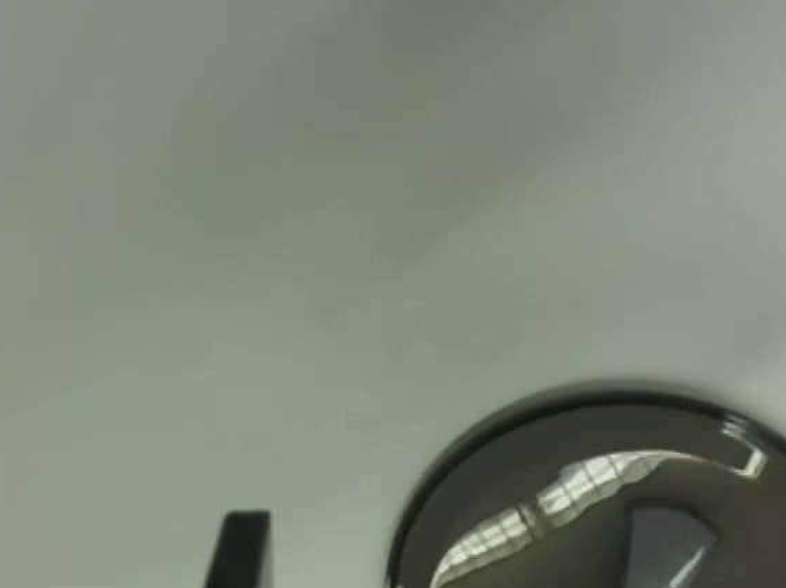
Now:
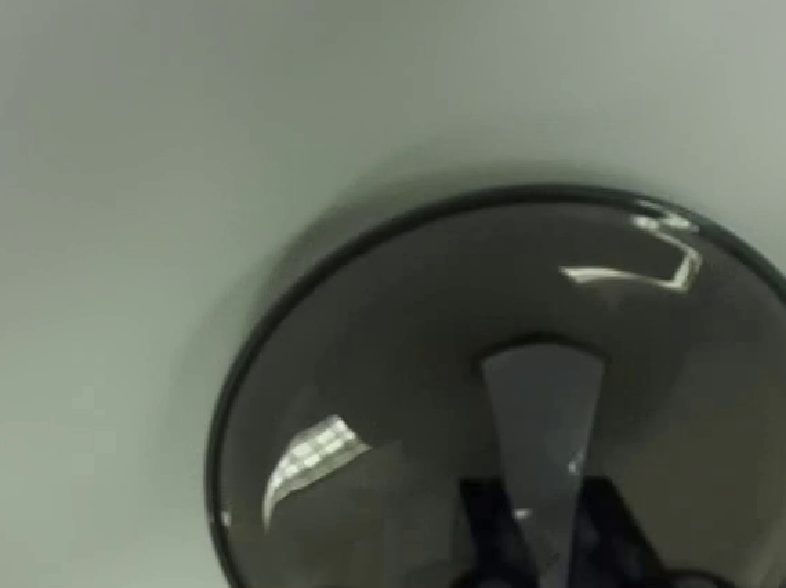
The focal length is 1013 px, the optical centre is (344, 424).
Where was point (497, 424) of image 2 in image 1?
moved
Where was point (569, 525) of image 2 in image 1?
moved
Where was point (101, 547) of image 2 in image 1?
out of view
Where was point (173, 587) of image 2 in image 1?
out of view
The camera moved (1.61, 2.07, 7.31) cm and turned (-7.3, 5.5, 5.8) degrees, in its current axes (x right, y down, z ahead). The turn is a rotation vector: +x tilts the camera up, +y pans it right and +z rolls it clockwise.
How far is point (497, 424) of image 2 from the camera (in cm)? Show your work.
In image 1: it moved, so can't triangulate
Depth by eye ≈ 17.0 cm
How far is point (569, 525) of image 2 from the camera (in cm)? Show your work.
In image 1: it moved, so can't triangulate
Depth by eye ≈ 16.7 cm
